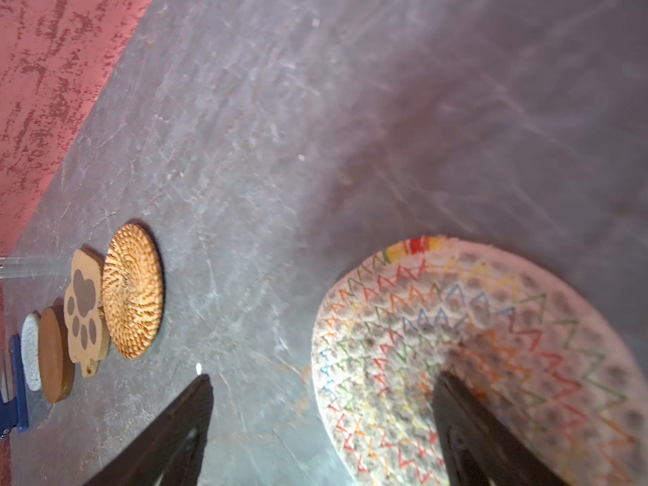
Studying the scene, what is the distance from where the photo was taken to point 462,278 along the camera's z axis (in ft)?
0.312

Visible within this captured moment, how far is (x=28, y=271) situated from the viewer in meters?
0.446

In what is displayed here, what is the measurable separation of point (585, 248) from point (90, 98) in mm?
465

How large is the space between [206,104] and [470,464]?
0.215m

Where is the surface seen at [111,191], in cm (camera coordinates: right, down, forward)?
(-21.0, -4.8, 26.5)

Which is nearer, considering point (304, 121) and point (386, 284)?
point (386, 284)

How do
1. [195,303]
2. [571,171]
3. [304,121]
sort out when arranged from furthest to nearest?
1. [195,303]
2. [304,121]
3. [571,171]

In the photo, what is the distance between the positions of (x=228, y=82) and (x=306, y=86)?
0.064 meters

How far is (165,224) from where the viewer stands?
0.687 feet

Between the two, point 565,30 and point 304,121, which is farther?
point 304,121

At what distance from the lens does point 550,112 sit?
3.36 inches

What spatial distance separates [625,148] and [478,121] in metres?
0.039

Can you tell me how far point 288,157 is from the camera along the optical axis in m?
0.142

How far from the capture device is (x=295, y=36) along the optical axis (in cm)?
13.9

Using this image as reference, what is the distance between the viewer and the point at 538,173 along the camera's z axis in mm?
87

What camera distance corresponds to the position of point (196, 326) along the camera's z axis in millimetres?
187

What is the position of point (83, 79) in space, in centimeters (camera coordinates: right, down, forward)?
(-27.1, -17.2, 29.7)

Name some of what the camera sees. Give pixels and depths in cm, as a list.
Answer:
- beige woven coaster [482, 336]: 9.2 cm
